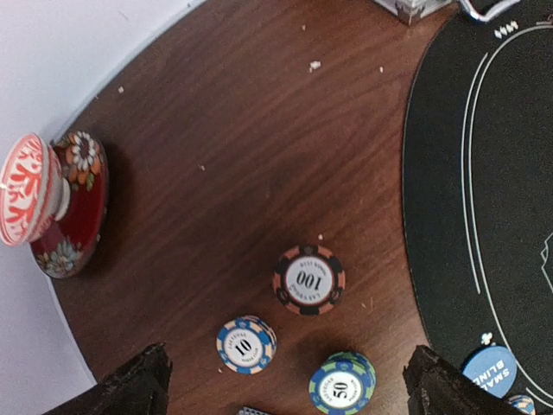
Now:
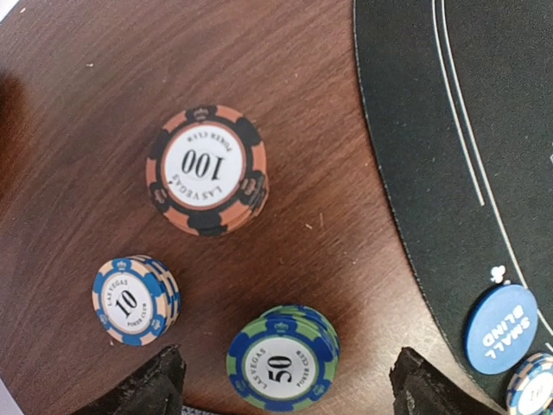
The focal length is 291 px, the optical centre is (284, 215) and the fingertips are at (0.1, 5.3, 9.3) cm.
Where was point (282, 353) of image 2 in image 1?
[343, 380]
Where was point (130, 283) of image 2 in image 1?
[248, 335]
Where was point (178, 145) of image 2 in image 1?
[294, 267]
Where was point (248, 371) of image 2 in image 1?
[321, 390]
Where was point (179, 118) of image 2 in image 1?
[294, 251]
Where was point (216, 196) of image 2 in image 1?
[316, 299]
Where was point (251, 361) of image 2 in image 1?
[324, 385]
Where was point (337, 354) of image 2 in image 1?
[374, 383]
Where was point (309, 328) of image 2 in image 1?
[360, 367]
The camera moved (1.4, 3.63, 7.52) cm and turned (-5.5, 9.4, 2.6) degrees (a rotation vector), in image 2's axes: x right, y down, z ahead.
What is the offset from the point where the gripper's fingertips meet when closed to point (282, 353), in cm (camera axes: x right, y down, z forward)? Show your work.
Same point in image 1: (343, 380)
Lens distortion: too large to triangulate
Depth ≈ 9.5 cm
Right of the camera ≈ -0.1 cm
Down from the camera ≈ 4.8 cm
From the fingertips = (right, down, depth) - fingertips = (-0.1, 4.8, 9.5) - (0.1, 5.3, 9.3) = (-0.2, -0.5, 0.2) cm
Is that point where the fingertips would close? yes
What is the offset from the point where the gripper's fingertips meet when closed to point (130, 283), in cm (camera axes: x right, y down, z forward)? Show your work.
Same point in image 1: (248, 335)
Lens distortion: too large to triangulate
Depth ≈ 11.0 cm
Right of the camera ≈ -6.5 cm
Down from the camera ≈ 2.9 cm
From the fingertips = (right, down, depth) - fingertips = (-6.5, 2.9, 11.0) - (0.1, 5.3, 9.3) = (-6.6, -2.4, 1.7) cm
Is that point where the fingertips would close? no
